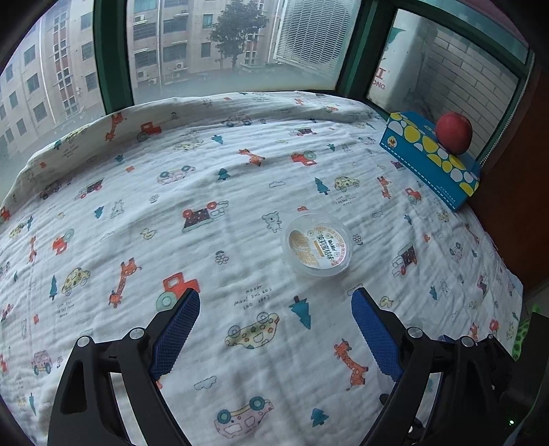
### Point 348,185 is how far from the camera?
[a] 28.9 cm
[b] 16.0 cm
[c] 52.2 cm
[a]

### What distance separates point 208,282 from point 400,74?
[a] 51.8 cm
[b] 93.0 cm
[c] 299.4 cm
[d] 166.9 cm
[b]

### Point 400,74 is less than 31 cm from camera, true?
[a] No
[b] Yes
[a]

